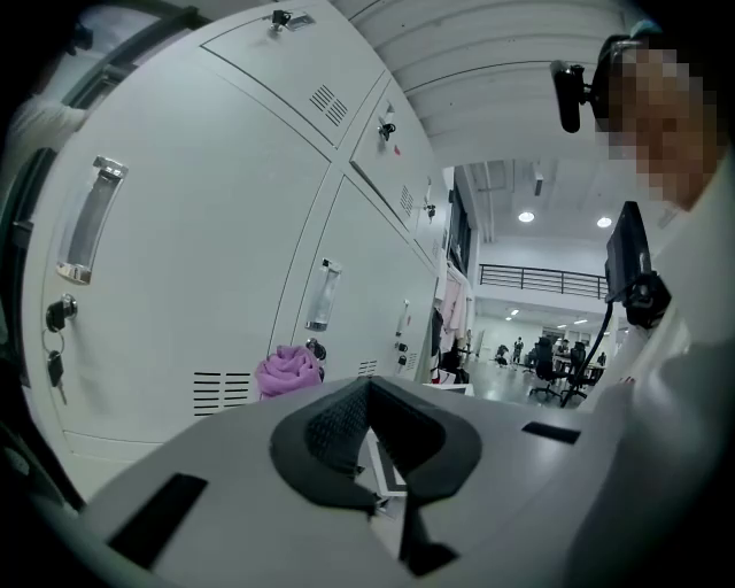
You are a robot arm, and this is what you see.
distance camera to point x=490, y=277 (cm):
534
d(point x=490, y=277, point x=527, y=287) (cm):
132
estimated 3D distance, point x=504, y=310 to point x=484, y=254 (cm):
225
measured depth of point x=504, y=310 (cm):
550
true distance point x=472, y=196 to point x=478, y=348 (cm):
530
point x=478, y=348 z-depth (cm):
585
camera depth of point x=416, y=326 (cm):
60
point x=484, y=254 camera range (cm):
553
